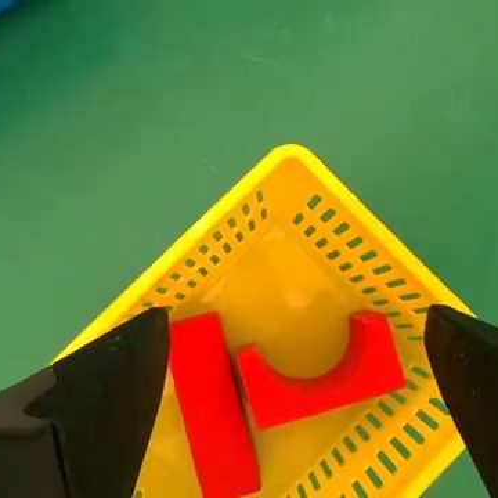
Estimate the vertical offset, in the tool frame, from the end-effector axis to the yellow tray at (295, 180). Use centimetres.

The gripper's vertical error to the yellow tray at (295, 180), expressed in its own frame, is 2.5 centimetres up.

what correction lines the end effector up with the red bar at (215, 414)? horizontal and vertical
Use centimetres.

Slide 2.7 centimetres to the left and 6.9 centimetres down.

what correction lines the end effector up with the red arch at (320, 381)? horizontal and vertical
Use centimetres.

Slide 1.6 centimetres to the right and 5.8 centimetres down.

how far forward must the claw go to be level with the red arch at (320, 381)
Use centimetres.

6.0 centimetres or so.

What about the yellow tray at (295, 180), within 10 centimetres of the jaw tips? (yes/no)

Yes

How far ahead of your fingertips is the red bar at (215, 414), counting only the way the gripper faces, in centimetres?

About 5.4 centimetres.

